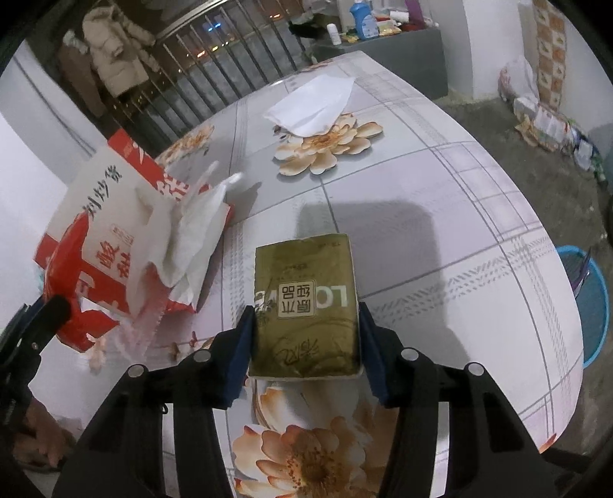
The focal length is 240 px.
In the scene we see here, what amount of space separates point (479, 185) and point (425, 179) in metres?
0.045

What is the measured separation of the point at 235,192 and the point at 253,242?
7.7 centimetres

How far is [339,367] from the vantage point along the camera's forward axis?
0.093m

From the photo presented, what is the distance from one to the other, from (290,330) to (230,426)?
9.0 cm

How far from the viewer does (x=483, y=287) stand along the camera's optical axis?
4.15 inches

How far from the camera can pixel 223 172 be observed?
0.877 ft

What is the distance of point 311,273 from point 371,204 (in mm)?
80

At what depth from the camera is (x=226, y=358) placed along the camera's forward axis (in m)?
0.077

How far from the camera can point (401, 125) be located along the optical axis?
19.2cm

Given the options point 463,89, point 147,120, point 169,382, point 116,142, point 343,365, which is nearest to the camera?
point 169,382

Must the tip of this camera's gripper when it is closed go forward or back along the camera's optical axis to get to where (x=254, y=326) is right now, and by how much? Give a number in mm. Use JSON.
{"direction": "back", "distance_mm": 22}

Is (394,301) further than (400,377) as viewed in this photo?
Yes

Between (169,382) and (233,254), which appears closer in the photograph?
(169,382)

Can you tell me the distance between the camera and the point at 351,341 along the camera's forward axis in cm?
9.7

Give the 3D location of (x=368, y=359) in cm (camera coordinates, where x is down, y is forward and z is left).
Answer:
(4.4, 8.9, -2.7)

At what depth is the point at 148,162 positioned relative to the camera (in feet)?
0.680

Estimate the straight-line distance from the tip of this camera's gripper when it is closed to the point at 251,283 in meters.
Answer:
0.059

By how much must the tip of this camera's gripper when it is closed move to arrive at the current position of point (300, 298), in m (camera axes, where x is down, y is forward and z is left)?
(-0.015, -0.020, 0.003)

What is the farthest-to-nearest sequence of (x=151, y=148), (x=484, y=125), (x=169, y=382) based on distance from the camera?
(x=151, y=148) → (x=484, y=125) → (x=169, y=382)

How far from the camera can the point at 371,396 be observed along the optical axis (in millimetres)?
102

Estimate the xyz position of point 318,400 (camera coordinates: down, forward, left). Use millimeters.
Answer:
(81, 111, -8)

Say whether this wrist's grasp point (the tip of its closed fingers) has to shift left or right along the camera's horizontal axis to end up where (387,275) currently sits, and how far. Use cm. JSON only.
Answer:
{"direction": "right", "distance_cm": 4.8}

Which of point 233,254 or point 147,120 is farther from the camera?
point 147,120

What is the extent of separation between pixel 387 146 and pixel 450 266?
121 millimetres

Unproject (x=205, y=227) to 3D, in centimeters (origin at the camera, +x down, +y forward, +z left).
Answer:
(-1.8, 15.9, 7.1)

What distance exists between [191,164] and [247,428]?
0.356 meters

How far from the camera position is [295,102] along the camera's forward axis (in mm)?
246
